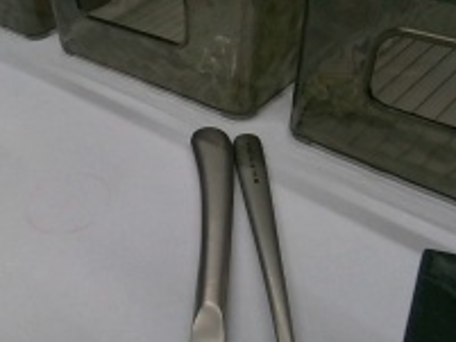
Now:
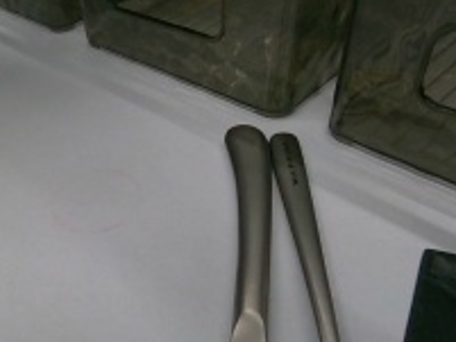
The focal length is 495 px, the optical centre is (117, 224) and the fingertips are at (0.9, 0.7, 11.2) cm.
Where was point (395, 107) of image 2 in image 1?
[349, 109]
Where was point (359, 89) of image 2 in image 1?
[315, 92]
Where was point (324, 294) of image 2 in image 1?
[279, 286]
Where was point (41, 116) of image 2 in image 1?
[17, 122]
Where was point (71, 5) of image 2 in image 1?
[45, 14]
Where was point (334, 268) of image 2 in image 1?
[291, 262]
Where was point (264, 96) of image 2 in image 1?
[228, 99]
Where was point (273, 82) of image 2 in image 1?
[236, 86]
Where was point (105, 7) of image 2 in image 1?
[77, 16]
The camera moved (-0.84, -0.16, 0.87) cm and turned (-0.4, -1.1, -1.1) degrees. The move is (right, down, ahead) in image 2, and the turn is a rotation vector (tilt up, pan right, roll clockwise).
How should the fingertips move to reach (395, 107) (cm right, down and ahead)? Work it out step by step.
Match in image 1: (349, 109)
Lens distortion: small
Without the rotation = (349, 109) rotated by (0.4, 1.1, 1.1) degrees = (363, 109)
Shift in x = 363 - 395 = -32 px
Pixels from centre = 363 - 117 = 246 px
Depth = (focal length · move right - pixels from centre · move ahead) / shift = (495 · (-0.84) - 246 · 0.87) / (-32) = (-415.8 - 214.02) / (-32) = -629.82 / (-32) = 19.7 cm
Right of the camera = (x - centre x) · depth / focal length = (395 - 117) · 19.7 / 495 = 11.1 cm
Down from the camera = (y - centre y) · depth / focal length = (107 - 224) · 19.7 / 495 = -4.7 cm
From the fingertips = (right, down, depth) - fingertips = (11.1, -4.7, 19.7) - (0.9, 0.7, 11.2) = (10.2, -5.4, 8.5) cm
Between the fingers? no
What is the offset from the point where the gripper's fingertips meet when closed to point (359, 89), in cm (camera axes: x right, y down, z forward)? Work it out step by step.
Match in image 1: (315, 92)
Lens distortion: small
Without the rotation = (315, 92) rotated by (0.4, 1.1, 1.1) degrees = (329, 91)
Shift in x = 329 - 359 = -30 px
Pixels from centre = 329 - 117 = 212 px
Depth = (focal length · move right - pixels from centre · move ahead) / shift = (495 · (-0.84) - 212 · 0.87) / (-30) = (-415.8 - 184.44) / (-30) = -600.24 / (-30) = 20.0 cm
Right of the camera = (x - centre x) · depth / focal length = (359 - 117) · 20.0 / 495 = 9.8 cm
Down from the camera = (y - centre y) · depth / focal length = (89 - 224) · 20.0 / 495 = -5.5 cm
From the fingertips = (right, down, depth) - fingertips = (9.8, -5.5, 20.0) - (0.9, 0.7, 11.2) = (8.9, -6.2, 8.8) cm
Between the fingers? no
